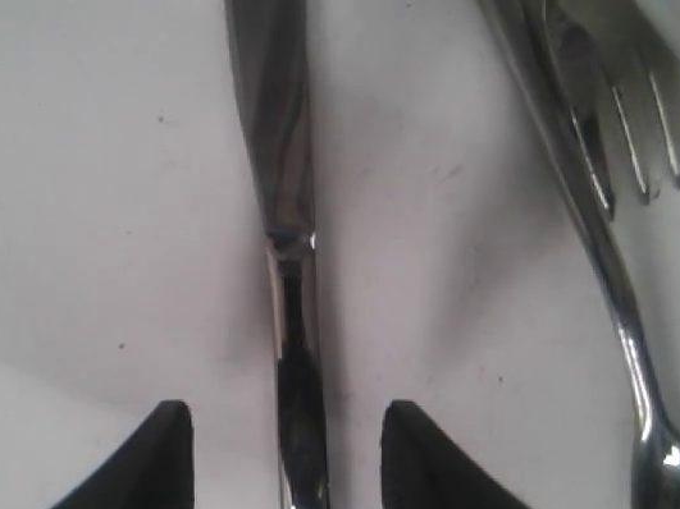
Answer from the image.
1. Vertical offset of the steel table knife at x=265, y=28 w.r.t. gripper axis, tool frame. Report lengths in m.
Up by 0.074 m.
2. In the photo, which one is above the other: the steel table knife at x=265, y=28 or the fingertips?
The steel table knife at x=265, y=28.
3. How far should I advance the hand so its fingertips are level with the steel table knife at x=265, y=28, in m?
0.046 m.
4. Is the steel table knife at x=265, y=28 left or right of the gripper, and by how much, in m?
Left by 0.005 m.
